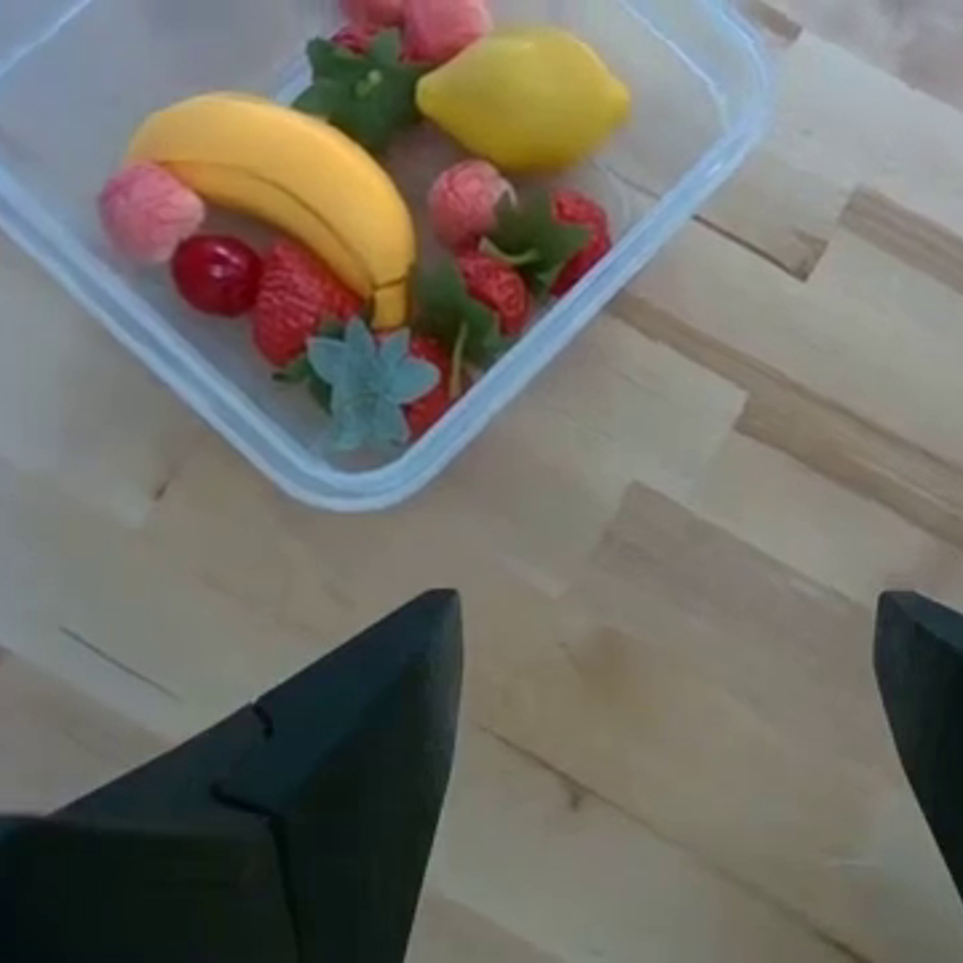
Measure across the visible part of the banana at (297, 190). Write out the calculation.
Actual span ≈ 8.3 cm
Edge pixels: (168, 107), (413, 265)
Apparent span = √((413 − 168)² + (265 − 107)²) = 292 px
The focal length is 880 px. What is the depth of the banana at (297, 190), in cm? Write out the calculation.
Depth = focal length × actual span ÷ apparent span = 880 × 8.3 ÷ 292 = 25.0 cm
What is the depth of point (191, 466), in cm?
26.3
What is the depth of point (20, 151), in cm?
27.4
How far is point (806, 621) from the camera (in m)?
0.274
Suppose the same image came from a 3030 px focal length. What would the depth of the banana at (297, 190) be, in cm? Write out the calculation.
Depth = focal length × actual span ÷ apparent span = 3030 × 8.3 ÷ 292 = 86.1 cm
